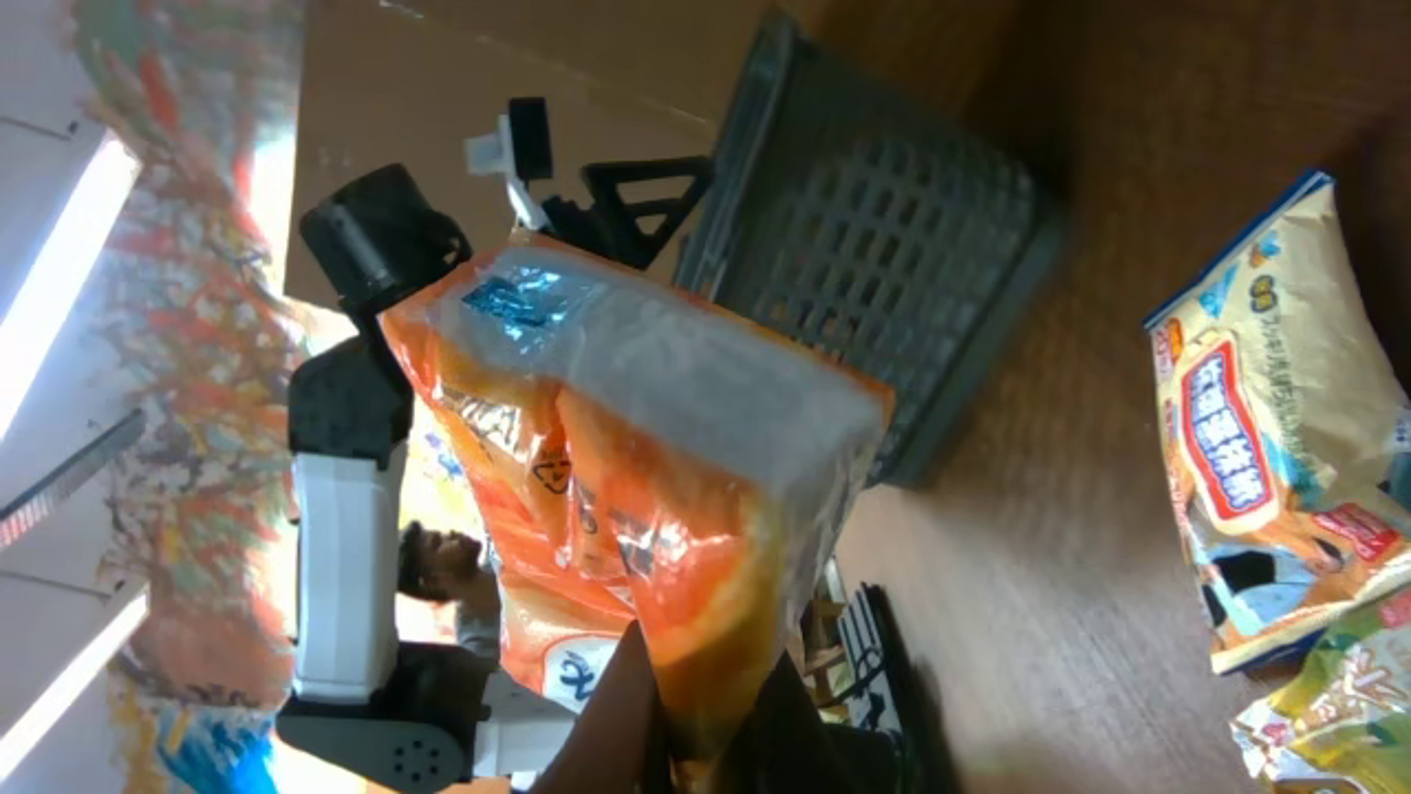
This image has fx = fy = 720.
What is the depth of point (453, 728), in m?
0.49
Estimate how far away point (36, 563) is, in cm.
305.3
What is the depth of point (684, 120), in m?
1.16
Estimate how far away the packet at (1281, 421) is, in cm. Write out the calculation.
Physical size ≈ 19.0 cm
Endpoints: (1237, 242), (1331, 619)
Size in pixels = √((1331 - 1237)² + (619 - 242)²) = 389 px
Distance = focal length · physical size / size in pixels = 720 · 19.0 / 389 = 35.2 cm
